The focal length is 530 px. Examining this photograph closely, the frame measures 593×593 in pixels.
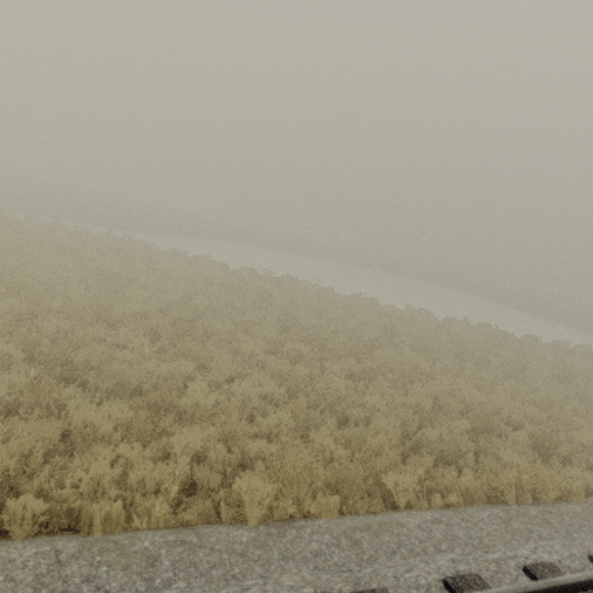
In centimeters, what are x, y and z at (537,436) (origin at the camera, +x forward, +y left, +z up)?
(1029, -477, -273)

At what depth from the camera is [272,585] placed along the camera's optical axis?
196 inches

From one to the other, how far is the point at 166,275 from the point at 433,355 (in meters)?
9.80

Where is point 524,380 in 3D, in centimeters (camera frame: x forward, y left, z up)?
(1623, -719, -261)

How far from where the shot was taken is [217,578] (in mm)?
5147

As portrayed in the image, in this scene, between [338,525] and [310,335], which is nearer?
[338,525]

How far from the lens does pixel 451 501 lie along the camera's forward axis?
7450mm

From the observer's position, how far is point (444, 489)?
8.25 metres

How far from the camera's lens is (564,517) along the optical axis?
738cm

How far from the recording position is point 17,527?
18.3 ft

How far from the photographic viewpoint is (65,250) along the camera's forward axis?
19.7m

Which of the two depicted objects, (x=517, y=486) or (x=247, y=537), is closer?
(x=247, y=537)

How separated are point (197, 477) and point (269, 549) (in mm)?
1820

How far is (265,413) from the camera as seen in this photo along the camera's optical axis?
9876 mm

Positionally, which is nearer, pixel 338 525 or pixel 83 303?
pixel 338 525

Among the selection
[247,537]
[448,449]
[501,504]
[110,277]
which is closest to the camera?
[247,537]

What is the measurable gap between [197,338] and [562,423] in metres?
8.67

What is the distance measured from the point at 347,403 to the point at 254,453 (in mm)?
2742

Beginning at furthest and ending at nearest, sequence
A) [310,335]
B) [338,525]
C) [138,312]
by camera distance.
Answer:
[310,335]
[138,312]
[338,525]

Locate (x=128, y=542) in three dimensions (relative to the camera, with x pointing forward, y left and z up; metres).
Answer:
(5.43, 1.40, -2.11)

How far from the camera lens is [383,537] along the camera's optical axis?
6.17m
